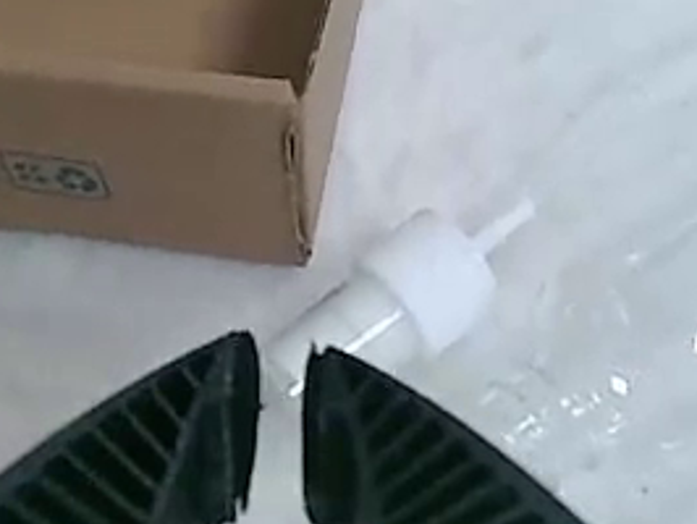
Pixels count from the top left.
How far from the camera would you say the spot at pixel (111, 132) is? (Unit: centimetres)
The camera is 20.3 cm from the spot at pixel (111, 132).
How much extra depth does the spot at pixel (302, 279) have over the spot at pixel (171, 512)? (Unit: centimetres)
My estimate is 12.5 cm.
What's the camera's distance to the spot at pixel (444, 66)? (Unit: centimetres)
Around 25.6 cm.
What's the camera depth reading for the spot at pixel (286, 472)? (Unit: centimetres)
Roughly 21.9 cm from the viewpoint.
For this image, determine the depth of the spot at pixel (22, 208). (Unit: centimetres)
23.3 cm or so.
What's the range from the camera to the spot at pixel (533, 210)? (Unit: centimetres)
Approximately 24.0 cm.
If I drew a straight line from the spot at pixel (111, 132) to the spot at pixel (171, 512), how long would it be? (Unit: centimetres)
Close to 10.5 cm.
